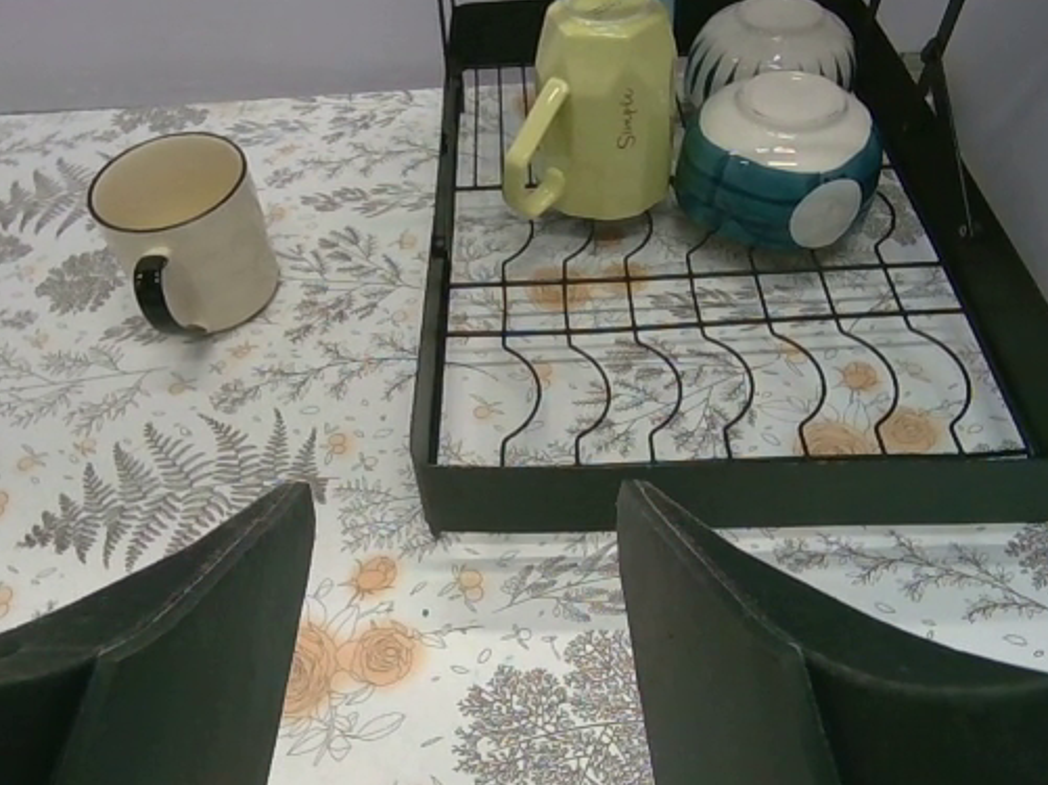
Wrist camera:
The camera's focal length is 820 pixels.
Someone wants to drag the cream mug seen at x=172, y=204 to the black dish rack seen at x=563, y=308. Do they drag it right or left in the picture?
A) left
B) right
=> B
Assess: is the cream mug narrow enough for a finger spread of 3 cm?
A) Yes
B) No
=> B
